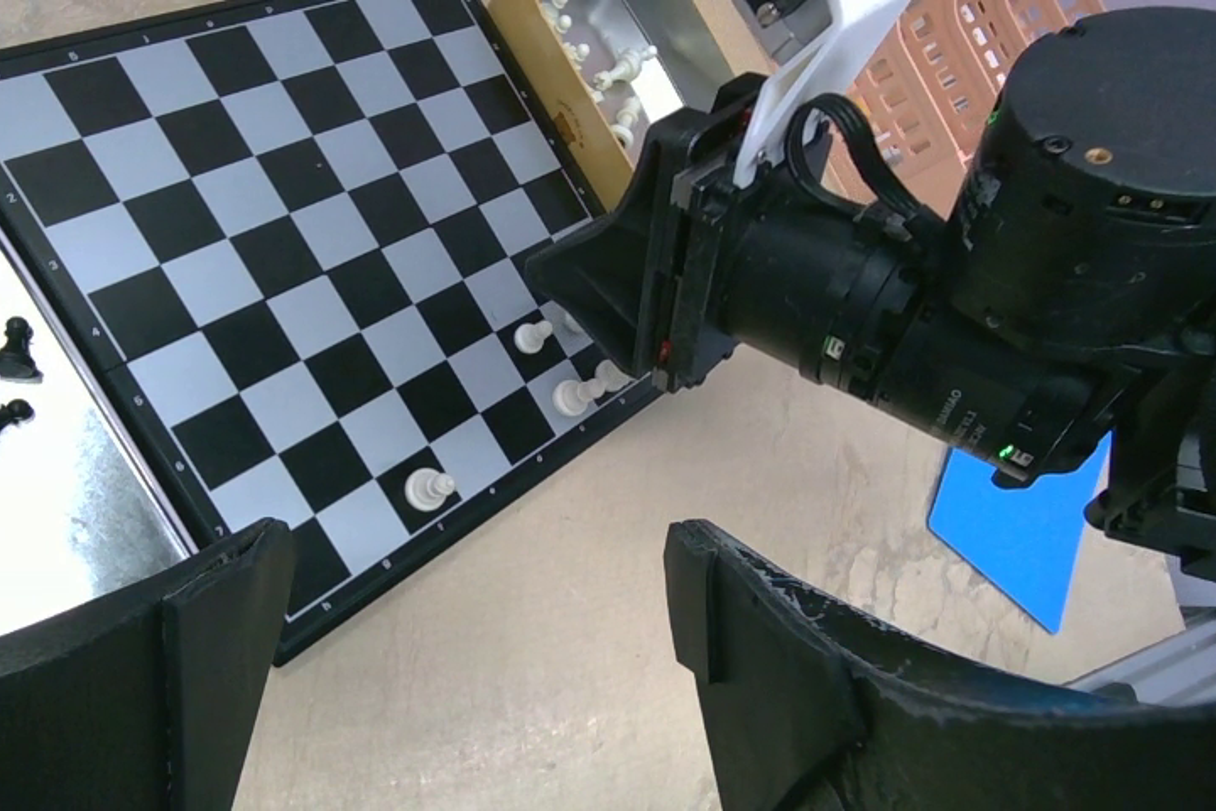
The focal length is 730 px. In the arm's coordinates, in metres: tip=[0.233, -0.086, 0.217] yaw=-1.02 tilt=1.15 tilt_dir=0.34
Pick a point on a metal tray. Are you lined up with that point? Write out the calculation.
Metal tray: at (70, 533)
Where the gripper would land if lowered straight down: (309, 578)
Gap right in the picture ~ -0.096 m
Gap up in the picture ~ 0.014 m
Picture right, in the arm's axes = (cos(yaw), sin(yaw)) = (cos(-1.02), sin(-1.02)) = (0.523, -0.852)
Picture up, in the arm's axes = (-sin(yaw), cos(yaw)) = (0.852, 0.523)
Move = gap right * picture right + gap up * picture up = -0.096 * (0.523, -0.852) + 0.014 * (0.852, 0.523) = (-0.038, 0.089) m
New position = tip + move = (0.233, -0.086) + (-0.038, 0.089) = (0.195, 0.003) m
Distance to move = sqrt((-0.038)**2 + 0.089**2) = 0.097 m
Lined up (within 0.02 m)? 0.097 >= 0.02, so no
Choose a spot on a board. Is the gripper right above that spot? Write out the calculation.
Board: at (274, 173)
Where the gripper would land if lowered straight down: (309, 578)
Gap right in the picture ~ -0.035 m
Gap up in the picture ~ 0.185 m
Picture right, in the arm's axes = (cos(yaw), sin(yaw)) = (cos(-1.02), sin(-1.02)) = (0.523, -0.852)
Picture up, in the arm's axes = (-sin(yaw), cos(yaw)) = (0.852, 0.523)
Move = gap right * picture right + gap up * picture up = -0.035 * (0.523, -0.852) + 0.185 * (0.852, 0.523) = (0.139, 0.127) m
New position = tip + move = (0.233, -0.086) + (0.139, 0.127) = (0.372, 0.041) m
Distance to move = sqrt(0.139**2 + 0.127**2) = 0.188 m
Lined up (within 0.02 m)? 0.188 >= 0.02, so no
